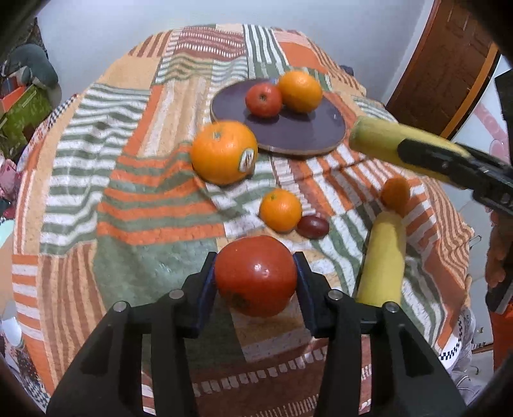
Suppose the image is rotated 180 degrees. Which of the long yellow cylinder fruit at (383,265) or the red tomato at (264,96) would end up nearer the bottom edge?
The red tomato
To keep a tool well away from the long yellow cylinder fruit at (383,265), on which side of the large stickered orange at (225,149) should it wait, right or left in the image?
Left
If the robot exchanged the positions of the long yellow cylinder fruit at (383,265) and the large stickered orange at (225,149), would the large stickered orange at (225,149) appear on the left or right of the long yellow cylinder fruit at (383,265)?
Right
